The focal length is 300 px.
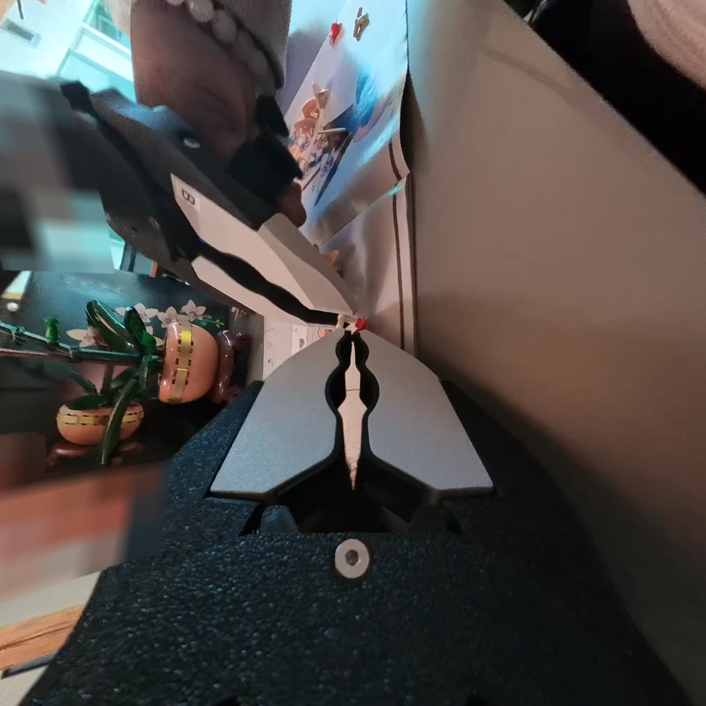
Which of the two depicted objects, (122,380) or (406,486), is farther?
(122,380)

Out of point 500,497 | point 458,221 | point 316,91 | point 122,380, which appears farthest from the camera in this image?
point 122,380

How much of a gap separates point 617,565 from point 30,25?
721.7 centimetres

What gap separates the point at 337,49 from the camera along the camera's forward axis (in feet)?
0.75

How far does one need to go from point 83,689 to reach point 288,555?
0.03m

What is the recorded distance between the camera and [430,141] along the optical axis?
0.440 feet

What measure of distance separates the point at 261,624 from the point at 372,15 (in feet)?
0.97

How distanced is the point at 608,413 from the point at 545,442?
17mm

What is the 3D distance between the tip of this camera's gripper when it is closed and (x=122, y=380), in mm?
286

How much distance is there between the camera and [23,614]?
1925 millimetres

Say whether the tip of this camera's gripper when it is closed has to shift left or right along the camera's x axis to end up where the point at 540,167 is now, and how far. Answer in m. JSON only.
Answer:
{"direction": "right", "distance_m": 0.059}

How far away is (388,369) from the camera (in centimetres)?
10.0

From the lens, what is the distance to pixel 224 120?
0.427 ft

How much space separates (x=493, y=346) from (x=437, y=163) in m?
0.09

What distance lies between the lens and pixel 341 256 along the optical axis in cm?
18.1

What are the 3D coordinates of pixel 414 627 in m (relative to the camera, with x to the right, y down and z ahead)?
(0.009, 0.039, 0.042)

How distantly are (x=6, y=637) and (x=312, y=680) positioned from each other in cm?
298.8

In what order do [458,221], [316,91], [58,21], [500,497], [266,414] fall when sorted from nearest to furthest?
1. [500,497]
2. [266,414]
3. [458,221]
4. [316,91]
5. [58,21]

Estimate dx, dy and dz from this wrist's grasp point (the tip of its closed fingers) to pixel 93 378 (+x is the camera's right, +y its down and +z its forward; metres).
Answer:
(-0.256, 0.034, 0.148)

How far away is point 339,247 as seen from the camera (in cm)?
18.3

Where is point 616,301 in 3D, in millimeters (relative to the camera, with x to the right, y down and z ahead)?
(66, -13, 74)

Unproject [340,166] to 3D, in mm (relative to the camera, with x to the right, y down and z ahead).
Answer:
(-8, -120, 190)

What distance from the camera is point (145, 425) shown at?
11.81 inches

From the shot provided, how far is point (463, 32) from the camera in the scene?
12.6 cm

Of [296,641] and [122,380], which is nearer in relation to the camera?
[296,641]

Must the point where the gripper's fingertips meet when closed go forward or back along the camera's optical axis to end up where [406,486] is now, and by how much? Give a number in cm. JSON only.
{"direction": "back", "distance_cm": 7.8}

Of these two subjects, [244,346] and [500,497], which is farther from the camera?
[244,346]
